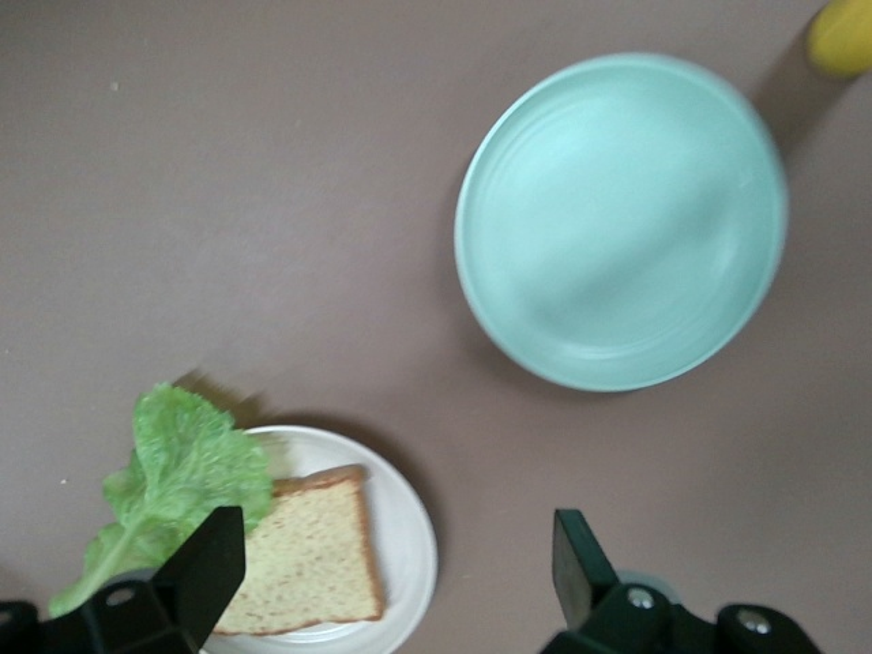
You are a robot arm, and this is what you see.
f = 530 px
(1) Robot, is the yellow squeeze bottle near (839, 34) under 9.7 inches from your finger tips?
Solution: no
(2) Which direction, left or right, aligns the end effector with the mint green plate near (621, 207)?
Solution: right
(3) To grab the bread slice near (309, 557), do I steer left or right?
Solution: left
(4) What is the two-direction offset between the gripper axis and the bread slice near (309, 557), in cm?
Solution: 7.7 centimetres to the left, 12.0 centimetres down
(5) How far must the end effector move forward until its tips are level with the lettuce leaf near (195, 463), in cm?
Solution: 16.6 centimetres
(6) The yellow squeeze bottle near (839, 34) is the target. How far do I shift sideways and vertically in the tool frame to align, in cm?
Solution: 24.3 centimetres to the right, 21.2 centimetres up
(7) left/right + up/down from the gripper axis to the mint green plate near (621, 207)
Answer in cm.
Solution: 12.9 centimetres to the right, 11.7 centimetres up
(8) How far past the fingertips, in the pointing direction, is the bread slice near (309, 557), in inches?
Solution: 7.3 inches
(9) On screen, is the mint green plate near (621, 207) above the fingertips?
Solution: yes
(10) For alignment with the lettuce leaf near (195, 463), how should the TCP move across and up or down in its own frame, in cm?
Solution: 14.2 centimetres to the left, 4.5 centimetres down
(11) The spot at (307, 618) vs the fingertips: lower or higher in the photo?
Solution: lower
